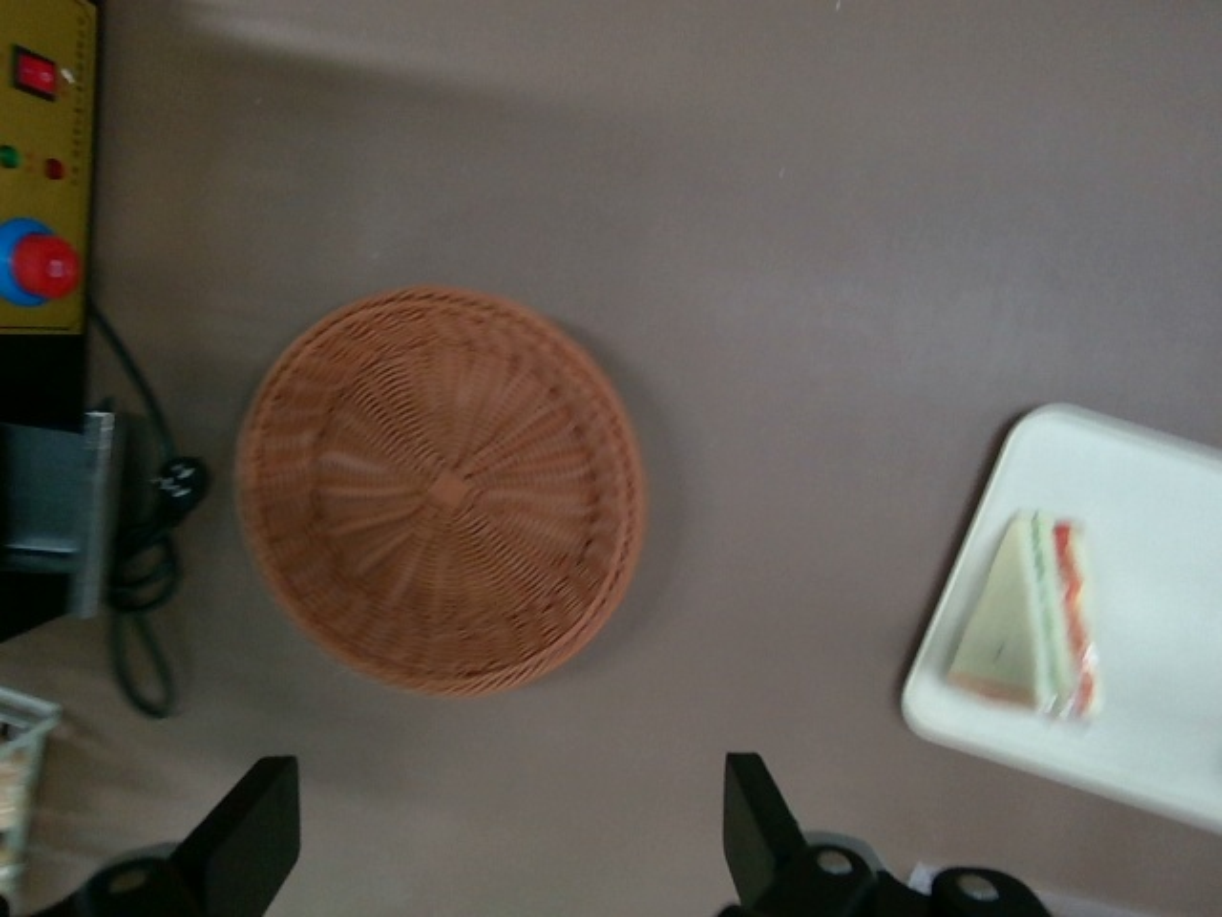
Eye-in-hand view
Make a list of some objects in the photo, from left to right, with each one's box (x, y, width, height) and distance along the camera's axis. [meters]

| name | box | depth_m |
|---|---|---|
| yellow control box | [0, 0, 97, 334] | 0.475 |
| black power cable | [90, 302, 120, 416] | 0.589 |
| brown wicker basket | [237, 288, 408, 407] | 0.560 |
| white tray | [903, 405, 319, 428] | 0.534 |
| wrapped sandwich | [949, 512, 153, 206] | 0.545 |

